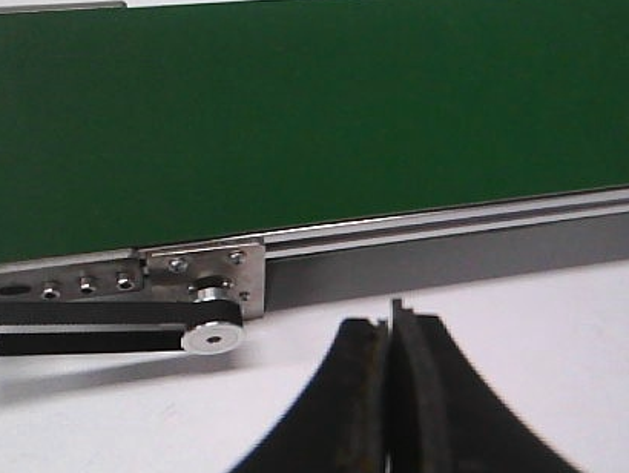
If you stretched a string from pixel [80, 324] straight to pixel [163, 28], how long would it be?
0.163 m
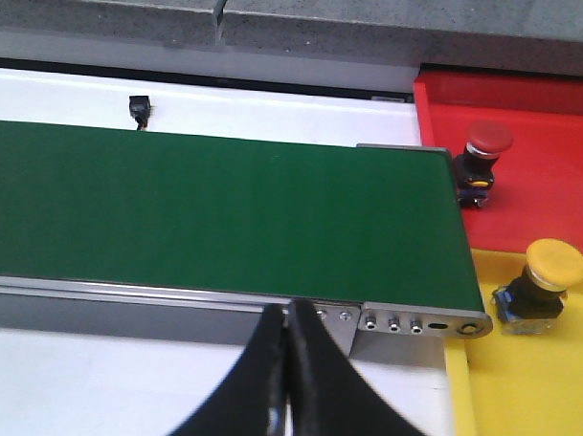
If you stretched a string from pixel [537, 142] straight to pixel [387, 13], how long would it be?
0.211 m
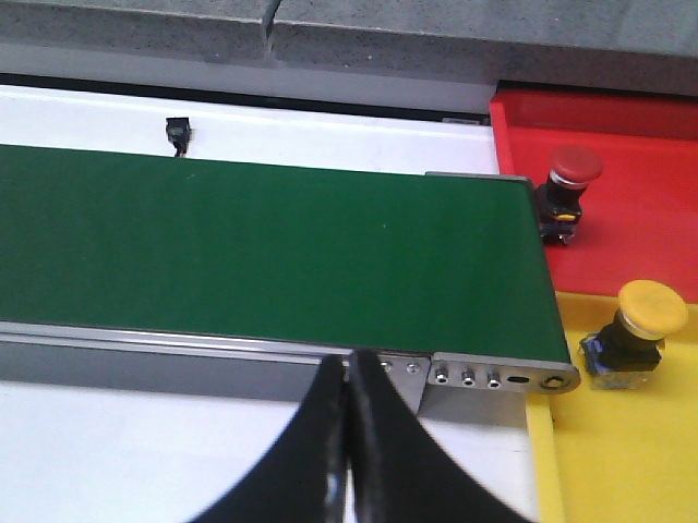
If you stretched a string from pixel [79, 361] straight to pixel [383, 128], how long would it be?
0.355 m
